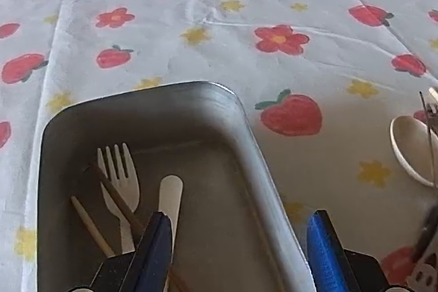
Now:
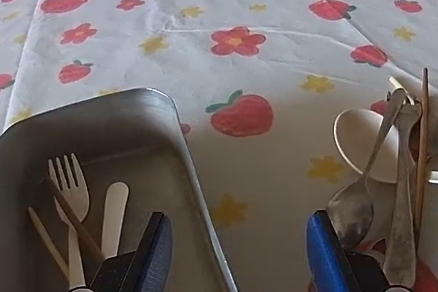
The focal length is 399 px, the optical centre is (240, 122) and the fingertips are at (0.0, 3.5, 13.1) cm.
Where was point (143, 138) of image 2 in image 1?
[199, 131]
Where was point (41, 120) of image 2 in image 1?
[93, 106]
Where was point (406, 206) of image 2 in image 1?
out of view
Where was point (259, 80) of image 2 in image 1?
[306, 80]
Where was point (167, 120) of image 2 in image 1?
[226, 115]
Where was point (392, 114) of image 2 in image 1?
[428, 121]
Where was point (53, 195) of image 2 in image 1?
[101, 185]
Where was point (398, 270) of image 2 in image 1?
out of view
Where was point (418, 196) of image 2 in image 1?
out of view
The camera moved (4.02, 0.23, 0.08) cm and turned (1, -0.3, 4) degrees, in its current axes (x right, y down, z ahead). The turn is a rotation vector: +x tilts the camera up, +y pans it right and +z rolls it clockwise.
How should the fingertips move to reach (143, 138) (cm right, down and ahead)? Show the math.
Match in image 1: (199, 131)
Lens distortion: small
With the camera's turn undone = (199, 131) rotated by (-1, 0.3, -4) degrees = (202, 141)
Parallax in x = 202 - 143 = 59 px
Pixels from centre = 202 - 240 = -38 px
Depth = (focal length × move right - pixels from centre × move ahead) / parallax = (399 × 4.02 - (-38) × 0.08) / 59 = (1603.98 - (-3.04)) / 59 = 1607.02 / 59 = 27.2 cm
Right of the camera = (x - centre x) × depth / focal length = (143 - 240) × 27.2 / 399 = -6.6 cm
Down from the camera = (y - centre y) × depth / focal length = (138 - 122) × 27.2 / 399 = 1.1 cm
From the fingertips = (right, down, depth) - fingertips = (-6.6, 1.1, 27.2) - (0.0, 3.5, 13.1) = (-6.6, -2.4, 14.1) cm
Between the fingers? no
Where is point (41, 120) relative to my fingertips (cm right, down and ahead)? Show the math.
Match in image 1: (93, 106)
Lens distortion: too large to triangulate
Depth ≈ 24.0 cm
Right of the camera ≈ -13.2 cm
Down from the camera ≈ -0.2 cm
From the fingertips = (right, down, depth) - fingertips = (-13.2, -0.2, 24.0) - (0.0, 3.5, 13.1) = (-13.2, -3.7, 10.9) cm
Between the fingers? no
